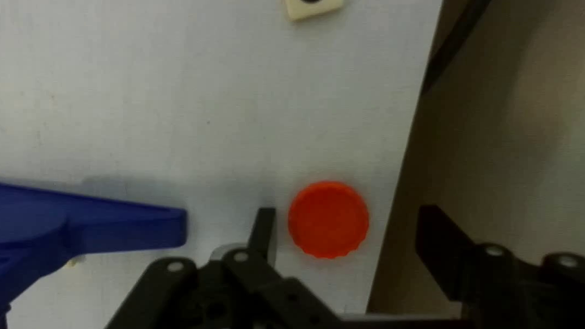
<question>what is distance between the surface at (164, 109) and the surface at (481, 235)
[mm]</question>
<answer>169 millimeters</answer>
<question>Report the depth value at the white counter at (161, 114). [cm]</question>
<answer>14.9 centimeters</answer>
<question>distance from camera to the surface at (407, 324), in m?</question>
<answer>0.094 meters</answer>
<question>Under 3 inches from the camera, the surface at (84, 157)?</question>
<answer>nope</answer>
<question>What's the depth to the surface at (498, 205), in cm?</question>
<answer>20.3 centimeters</answer>
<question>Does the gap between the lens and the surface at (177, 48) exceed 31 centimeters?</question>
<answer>nope</answer>
